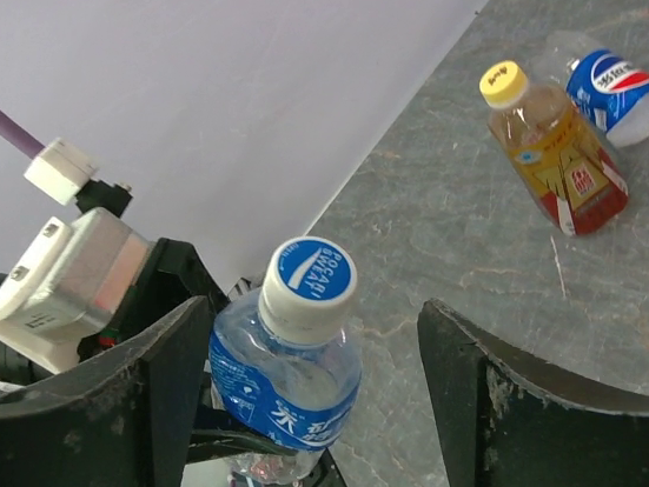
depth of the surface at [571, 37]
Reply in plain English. Around 47.4 cm.
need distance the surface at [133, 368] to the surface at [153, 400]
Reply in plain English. Roughly 1.3 cm.
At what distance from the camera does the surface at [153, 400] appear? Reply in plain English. I'd estimate 9.8 cm.
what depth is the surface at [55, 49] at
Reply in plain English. Depth: 57.2 cm.
